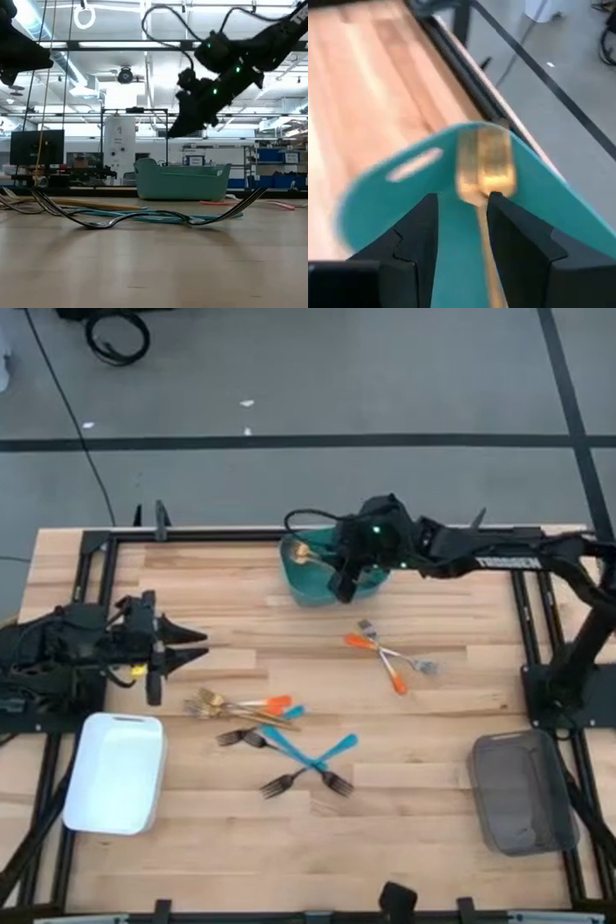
Is the gold fork at x=484, y=170 found on the right side of the jaws from the camera's view? Reply YES or NO.
YES
the depth at the gold fork at x=484, y=170 in centimeters?
21.3 cm
